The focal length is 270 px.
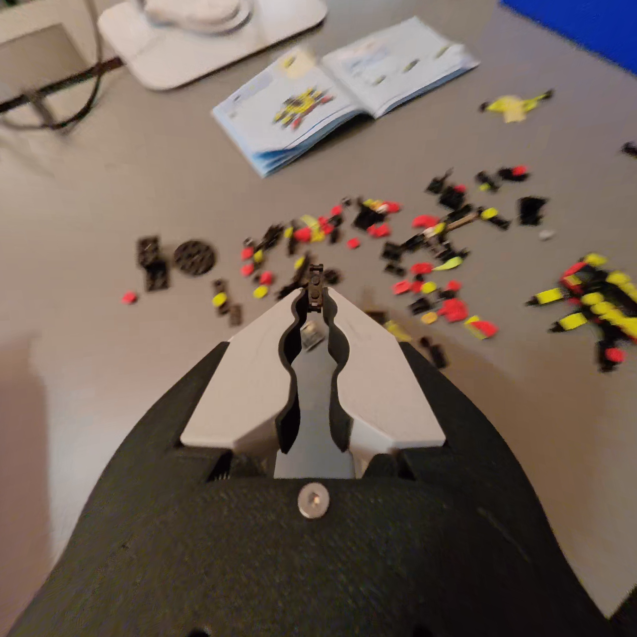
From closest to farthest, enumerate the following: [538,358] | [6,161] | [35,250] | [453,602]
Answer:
1. [453,602]
2. [538,358]
3. [35,250]
4. [6,161]

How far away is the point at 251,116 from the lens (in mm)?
248

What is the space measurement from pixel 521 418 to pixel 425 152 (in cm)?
23.4

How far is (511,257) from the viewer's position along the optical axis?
0.212 m

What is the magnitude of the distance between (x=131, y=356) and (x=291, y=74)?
28.7cm

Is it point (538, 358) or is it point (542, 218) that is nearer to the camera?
point (538, 358)

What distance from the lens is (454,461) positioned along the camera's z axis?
0.060 meters

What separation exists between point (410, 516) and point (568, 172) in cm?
32.7

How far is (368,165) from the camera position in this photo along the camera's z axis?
0.243 m

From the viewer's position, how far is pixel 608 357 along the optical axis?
177 mm

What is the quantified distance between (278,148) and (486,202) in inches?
7.25

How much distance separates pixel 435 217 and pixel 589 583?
0.248 meters

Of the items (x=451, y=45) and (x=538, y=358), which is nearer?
(x=538, y=358)

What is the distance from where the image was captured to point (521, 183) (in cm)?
23.5

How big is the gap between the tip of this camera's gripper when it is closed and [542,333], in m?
0.168

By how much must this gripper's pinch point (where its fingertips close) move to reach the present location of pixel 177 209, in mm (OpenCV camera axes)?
(-120, -78, 75)

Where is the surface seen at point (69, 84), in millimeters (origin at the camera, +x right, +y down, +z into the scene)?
(-262, -247, 281)

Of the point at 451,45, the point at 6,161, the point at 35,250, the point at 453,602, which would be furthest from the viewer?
the point at 451,45

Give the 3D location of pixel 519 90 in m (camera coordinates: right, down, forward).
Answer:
(0.205, -0.233, 0.273)

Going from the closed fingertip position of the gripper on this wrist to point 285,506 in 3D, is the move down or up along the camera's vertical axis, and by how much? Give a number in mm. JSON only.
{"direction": "down", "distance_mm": 49}

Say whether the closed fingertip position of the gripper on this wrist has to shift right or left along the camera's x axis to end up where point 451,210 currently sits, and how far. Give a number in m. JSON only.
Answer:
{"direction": "right", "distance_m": 0.113}

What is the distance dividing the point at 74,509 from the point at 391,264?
25.7 centimetres

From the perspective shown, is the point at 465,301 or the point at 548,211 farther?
the point at 548,211

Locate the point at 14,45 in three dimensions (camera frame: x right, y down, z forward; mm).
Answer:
(-338, -303, 297)

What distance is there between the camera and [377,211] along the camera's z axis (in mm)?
219

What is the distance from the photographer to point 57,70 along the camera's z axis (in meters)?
0.285

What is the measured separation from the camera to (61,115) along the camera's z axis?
0.263 m
